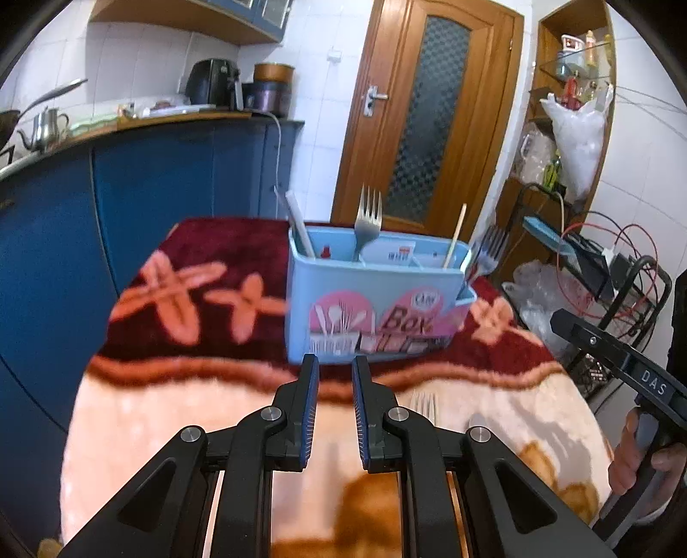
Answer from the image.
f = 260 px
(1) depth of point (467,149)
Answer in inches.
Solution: 45.7 in.
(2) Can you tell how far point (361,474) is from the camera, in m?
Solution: 0.158 m.
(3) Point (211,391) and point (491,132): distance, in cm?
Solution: 161.2 cm.
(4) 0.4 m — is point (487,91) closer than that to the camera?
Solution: No.
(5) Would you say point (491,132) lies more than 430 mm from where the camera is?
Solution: Yes.
